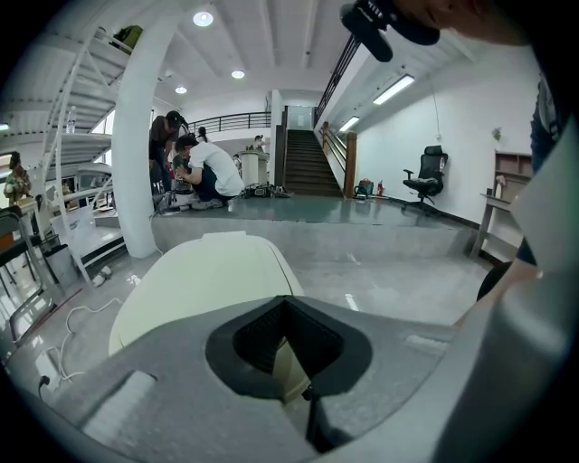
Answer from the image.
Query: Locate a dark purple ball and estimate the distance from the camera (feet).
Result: Not in frame
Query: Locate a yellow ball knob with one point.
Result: No yellow ball knob in view
